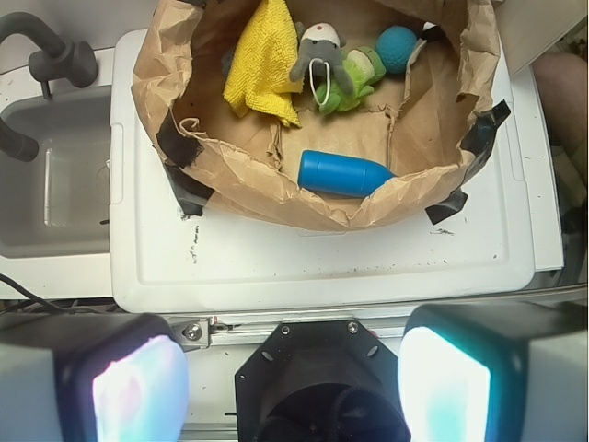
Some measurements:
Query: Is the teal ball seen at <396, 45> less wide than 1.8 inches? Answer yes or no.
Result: Yes.
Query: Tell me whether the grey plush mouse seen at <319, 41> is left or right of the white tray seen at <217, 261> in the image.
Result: right
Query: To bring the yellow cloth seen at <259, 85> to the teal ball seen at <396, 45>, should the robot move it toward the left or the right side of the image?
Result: right
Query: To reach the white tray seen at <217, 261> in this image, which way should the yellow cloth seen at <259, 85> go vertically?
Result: down
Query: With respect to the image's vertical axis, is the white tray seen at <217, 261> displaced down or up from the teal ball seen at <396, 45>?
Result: down
